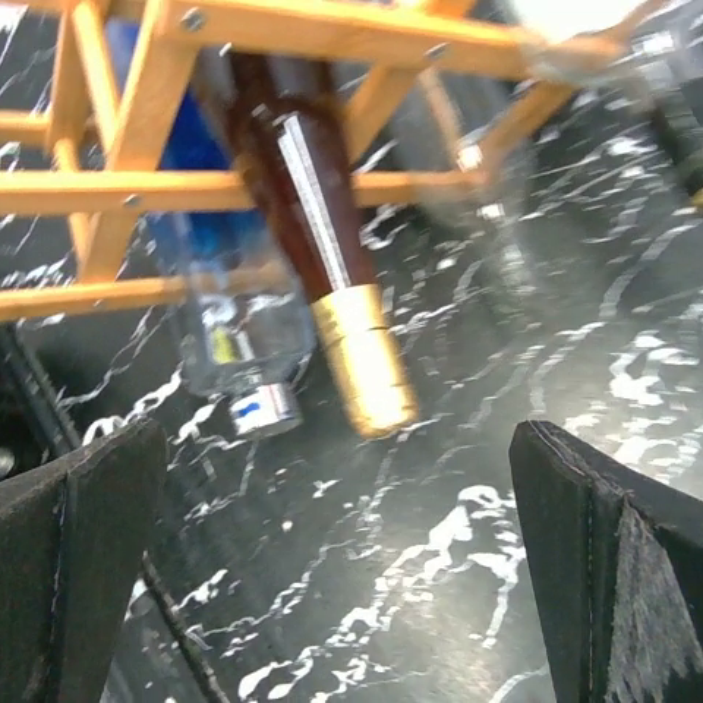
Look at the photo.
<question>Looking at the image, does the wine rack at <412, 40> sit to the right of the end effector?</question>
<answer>yes</answer>
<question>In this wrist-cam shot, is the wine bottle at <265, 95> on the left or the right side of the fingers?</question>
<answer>left</answer>
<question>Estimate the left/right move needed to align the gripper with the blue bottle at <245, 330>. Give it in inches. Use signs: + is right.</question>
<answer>-2.4</answer>
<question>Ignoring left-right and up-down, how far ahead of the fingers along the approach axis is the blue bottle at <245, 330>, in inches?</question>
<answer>6.0</answer>
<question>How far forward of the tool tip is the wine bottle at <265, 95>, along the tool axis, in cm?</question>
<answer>18.6</answer>
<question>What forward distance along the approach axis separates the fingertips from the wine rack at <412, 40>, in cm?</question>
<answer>17.9</answer>
